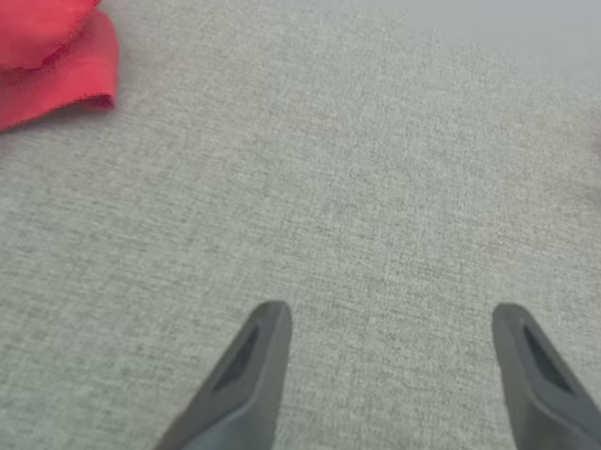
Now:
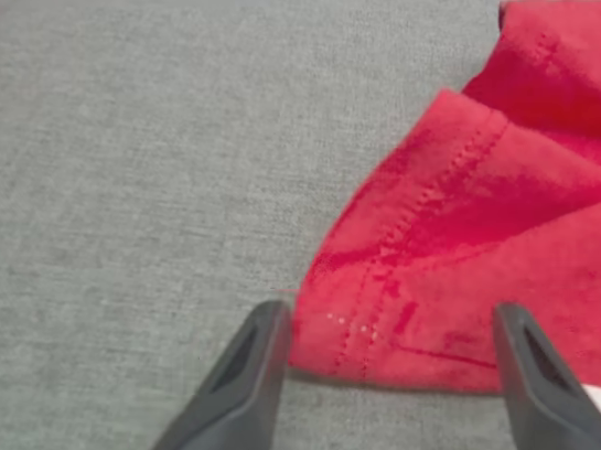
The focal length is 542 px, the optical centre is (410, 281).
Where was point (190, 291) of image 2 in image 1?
[343, 359]
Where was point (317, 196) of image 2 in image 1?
[440, 284]
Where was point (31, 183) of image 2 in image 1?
[203, 242]
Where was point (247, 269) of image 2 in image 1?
[388, 345]
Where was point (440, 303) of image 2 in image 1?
hidden
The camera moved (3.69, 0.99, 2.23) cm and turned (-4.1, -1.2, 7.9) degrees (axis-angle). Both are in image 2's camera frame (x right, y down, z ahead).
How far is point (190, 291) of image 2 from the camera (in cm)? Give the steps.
Match in image 1: (343, 359)
Lens distortion: small
With the camera's turn undone = (343, 359) rotated by (4.1, 1.2, -7.9) degrees = (364, 327)
Shift in x = 364 - 190 = 174 px
Pixels from centre = 364 - 410 = -46 px
Depth = (focal length * move right - pixels from centre * move ahead) / shift = (542 * 3.69 - (-46) * 2.23) / 174 = (1999.98 - (-102.58)) / 174 = 2102.56 / 174 = 12.1 cm
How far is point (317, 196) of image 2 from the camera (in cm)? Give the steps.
Match in image 1: (440, 284)
Lens distortion: small
With the camera's turn undone = (440, 284) rotated by (4.1, 1.2, -7.9) degrees = (449, 240)
Shift in x = 449 - 317 = 132 px
Pixels from centre = 449 - 410 = 39 px
Depth = (focal length * move right - pixels from centre * move ahead) / shift = (542 * 3.69 - 39 * 2.23) / 132 = (1999.98 - 86.97) / 132 = 1913.01 / 132 = 14.5 cm
